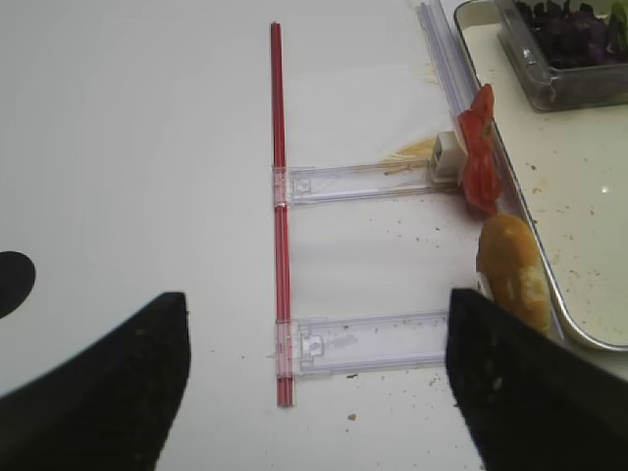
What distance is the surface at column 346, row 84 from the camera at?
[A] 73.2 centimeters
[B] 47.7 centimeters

[B] 47.7 centimeters

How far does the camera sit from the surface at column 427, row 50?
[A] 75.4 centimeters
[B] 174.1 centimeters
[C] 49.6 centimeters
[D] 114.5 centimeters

[C] 49.6 centimeters

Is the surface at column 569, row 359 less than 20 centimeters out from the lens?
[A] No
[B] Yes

[B] Yes

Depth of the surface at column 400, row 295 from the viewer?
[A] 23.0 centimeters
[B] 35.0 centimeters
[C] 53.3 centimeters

[B] 35.0 centimeters

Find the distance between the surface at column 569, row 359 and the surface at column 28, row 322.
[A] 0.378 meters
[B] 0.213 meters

[A] 0.378 meters

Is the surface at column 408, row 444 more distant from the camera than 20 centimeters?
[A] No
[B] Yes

[B] Yes

